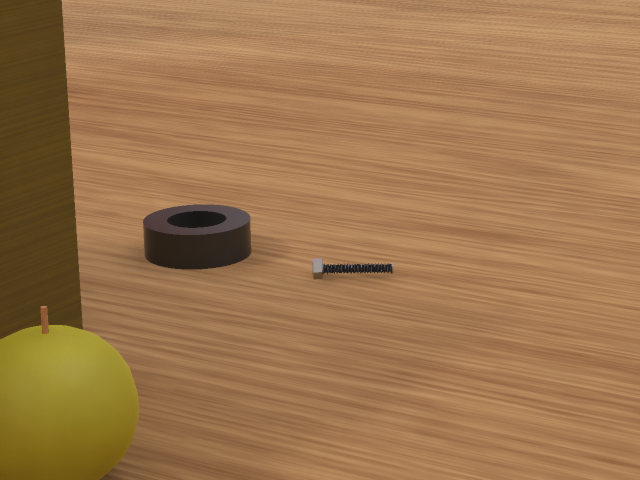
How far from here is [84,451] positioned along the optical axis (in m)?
0.600

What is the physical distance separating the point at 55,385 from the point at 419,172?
0.498 metres

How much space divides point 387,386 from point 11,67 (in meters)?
0.211

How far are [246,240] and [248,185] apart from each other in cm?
14.7

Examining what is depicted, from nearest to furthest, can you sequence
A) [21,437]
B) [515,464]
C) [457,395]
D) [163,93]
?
[21,437] < [515,464] < [457,395] < [163,93]

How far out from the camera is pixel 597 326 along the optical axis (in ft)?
2.573

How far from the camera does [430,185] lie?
1028mm

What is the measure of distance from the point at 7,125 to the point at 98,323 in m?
0.126

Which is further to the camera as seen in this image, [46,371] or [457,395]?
[457,395]

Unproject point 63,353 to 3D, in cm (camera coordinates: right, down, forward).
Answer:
(-9.3, 4.1, 60.4)

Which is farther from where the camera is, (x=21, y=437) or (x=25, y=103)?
(x=25, y=103)

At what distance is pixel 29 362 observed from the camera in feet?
1.967

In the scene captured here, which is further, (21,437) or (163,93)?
(163,93)

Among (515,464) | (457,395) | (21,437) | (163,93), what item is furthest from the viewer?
(163,93)

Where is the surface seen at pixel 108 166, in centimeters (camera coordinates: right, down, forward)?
(-13.8, -4.8, 108.7)

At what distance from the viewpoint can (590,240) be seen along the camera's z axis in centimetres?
91.3

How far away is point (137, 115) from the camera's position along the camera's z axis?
1.227m

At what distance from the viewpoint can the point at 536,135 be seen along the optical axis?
114.6 centimetres

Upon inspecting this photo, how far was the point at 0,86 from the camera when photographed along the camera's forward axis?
0.709 m

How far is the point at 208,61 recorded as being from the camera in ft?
4.656

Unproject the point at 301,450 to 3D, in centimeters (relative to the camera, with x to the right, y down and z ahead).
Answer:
(-0.7, 8.3, 65.7)

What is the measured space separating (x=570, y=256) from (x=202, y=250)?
0.195 meters

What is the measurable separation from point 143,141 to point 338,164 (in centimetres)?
15.2
